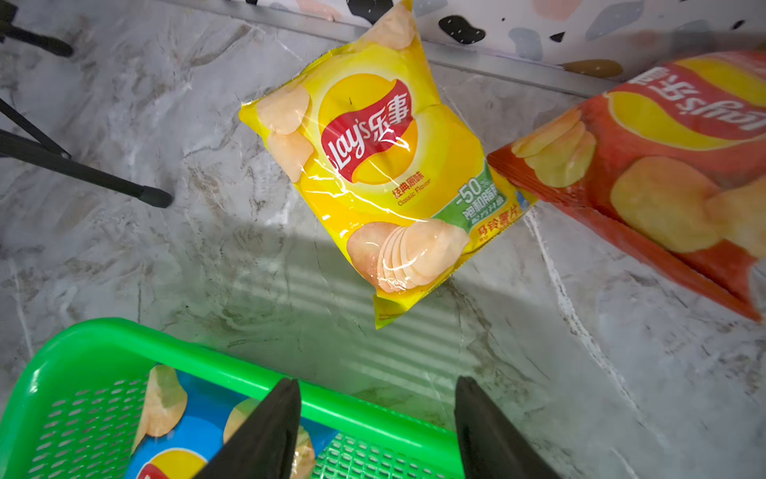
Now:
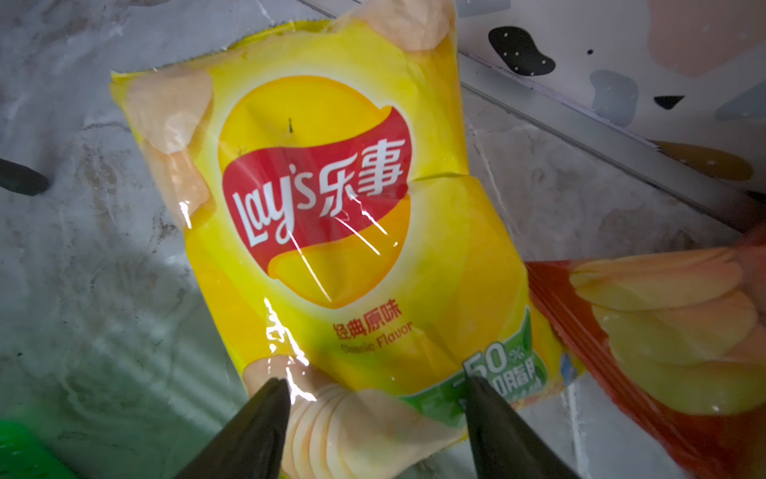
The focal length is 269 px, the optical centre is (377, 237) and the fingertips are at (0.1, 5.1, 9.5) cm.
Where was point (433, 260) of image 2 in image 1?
[432, 146]
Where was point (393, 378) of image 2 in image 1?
[426, 208]
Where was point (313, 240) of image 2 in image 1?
[374, 152]
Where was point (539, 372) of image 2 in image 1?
[501, 194]
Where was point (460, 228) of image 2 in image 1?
[442, 128]
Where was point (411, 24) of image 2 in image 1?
[396, 35]
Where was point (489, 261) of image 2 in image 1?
[459, 139]
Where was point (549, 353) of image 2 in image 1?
[508, 190]
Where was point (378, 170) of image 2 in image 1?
[396, 111]
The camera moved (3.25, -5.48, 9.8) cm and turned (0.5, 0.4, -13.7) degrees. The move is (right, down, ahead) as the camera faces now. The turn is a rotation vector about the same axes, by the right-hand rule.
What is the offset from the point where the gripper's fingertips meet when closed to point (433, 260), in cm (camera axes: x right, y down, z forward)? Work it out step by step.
In image 1: (432, 146)
Lens distortion: small, but non-square pixels can throw off triangulation
Estimated depth ≈ 9.2 cm
Right of the camera = (x − centre x) × depth / focal length = (433 − 377) × 9.2 / 269 = 1.9 cm
Down from the camera = (y − centre y) × depth / focal length = (260 − 237) × 9.2 / 269 = 0.8 cm
From the fingertips = (right, down, depth) − fingertips = (1.9, 0.8, 9.2) − (0.1, 5.1, 9.5) = (1.8, -4.3, -0.3) cm
Between the fingers? no
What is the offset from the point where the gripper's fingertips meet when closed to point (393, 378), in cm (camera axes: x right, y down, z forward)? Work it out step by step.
In image 1: (426, 208)
Lens distortion: small, but non-square pixels can throw off triangulation
Estimated depth ≈ 9.4 cm
Right of the camera ≈ 0.5 cm
Down from the camera ≈ 4.6 cm
From the fingertips = (right, down, depth) − fingertips = (0.5, 4.6, 9.4) − (0.1, 5.1, 9.5) = (0.4, -0.5, -0.1) cm
Between the fingers? yes
